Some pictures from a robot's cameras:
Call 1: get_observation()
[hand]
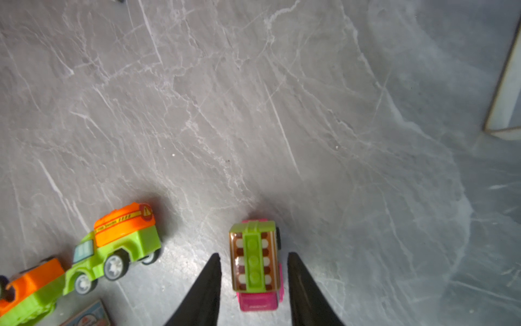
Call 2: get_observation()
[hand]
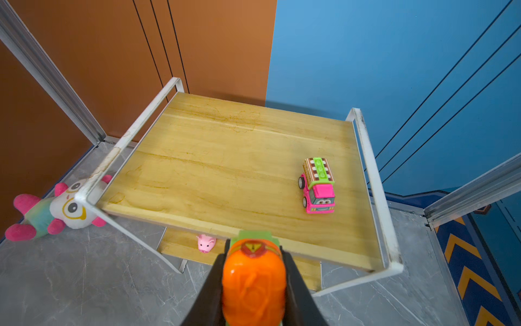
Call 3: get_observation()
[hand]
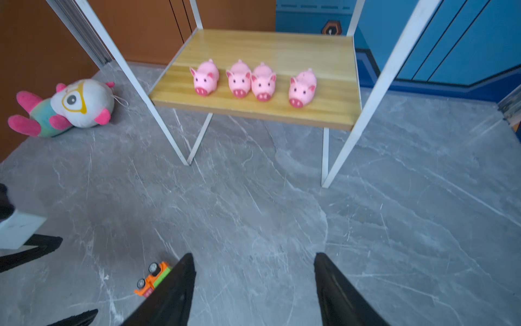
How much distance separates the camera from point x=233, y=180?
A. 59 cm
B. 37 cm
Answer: B
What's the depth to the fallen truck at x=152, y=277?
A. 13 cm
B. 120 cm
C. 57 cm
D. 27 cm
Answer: D
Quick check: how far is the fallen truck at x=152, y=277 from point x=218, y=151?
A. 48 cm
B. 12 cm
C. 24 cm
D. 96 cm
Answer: C
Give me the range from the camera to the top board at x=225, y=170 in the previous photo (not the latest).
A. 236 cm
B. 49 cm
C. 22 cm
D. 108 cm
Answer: C
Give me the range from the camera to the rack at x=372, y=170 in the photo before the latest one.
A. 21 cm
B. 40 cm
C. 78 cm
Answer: A
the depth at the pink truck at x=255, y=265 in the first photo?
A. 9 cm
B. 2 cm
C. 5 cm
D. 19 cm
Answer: A
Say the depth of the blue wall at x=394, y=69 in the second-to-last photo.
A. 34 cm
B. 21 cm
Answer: A
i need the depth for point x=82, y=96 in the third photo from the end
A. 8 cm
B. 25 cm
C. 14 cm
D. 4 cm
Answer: C
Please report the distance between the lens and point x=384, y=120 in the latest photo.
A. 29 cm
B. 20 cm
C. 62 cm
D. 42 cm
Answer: D
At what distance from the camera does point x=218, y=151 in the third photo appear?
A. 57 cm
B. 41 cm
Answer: B
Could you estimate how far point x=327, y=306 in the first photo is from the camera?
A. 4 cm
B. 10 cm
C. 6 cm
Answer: C
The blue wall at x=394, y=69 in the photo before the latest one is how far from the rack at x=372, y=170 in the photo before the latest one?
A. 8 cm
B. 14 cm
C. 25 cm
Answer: C
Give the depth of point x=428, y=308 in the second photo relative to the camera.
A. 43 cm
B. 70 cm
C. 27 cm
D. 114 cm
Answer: A
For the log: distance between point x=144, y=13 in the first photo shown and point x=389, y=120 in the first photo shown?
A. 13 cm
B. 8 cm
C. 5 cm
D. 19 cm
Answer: D
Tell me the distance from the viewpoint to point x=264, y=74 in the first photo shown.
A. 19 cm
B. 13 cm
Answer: B
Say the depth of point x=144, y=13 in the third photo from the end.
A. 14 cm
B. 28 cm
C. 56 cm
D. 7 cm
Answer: A
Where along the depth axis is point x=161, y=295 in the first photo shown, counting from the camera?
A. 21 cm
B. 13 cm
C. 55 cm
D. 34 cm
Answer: B
